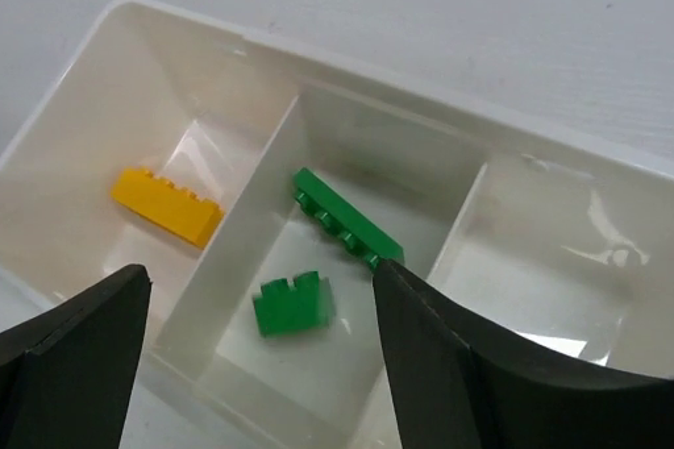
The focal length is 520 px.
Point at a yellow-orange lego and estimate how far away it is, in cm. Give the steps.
Position in the image: (163, 203)
Endpoints: (156, 223), (175, 186)
Span in the image = √((175 − 156)² + (223 − 186)²) = 42 px
True span ≈ 2.1 cm
Distance from the camera = focal length × true span ÷ span in the image = 520 × 2.1 ÷ 42 = 26.0 cm
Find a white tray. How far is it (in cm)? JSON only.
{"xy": [558, 232], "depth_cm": 21.9}
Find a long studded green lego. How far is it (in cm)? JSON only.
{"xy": [365, 241], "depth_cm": 23.2}
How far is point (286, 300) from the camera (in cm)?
24.8
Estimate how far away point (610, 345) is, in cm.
22.3
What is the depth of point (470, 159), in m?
0.21
